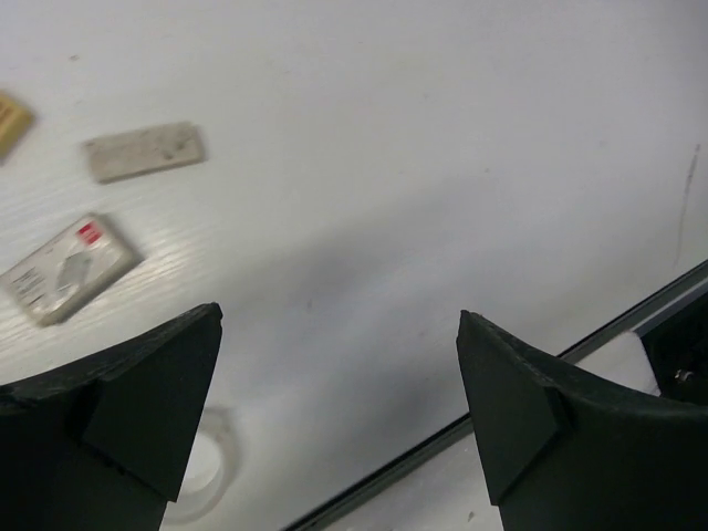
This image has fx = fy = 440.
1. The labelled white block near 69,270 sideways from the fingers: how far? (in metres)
0.130 m to the left.
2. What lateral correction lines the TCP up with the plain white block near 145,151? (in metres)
0.101 m to the left.
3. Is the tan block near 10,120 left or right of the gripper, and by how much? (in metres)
0.157 m to the left.
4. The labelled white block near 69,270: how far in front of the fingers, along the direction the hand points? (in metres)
0.047 m.
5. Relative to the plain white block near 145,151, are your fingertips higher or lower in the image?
Lower.
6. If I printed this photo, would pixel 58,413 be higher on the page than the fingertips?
No.
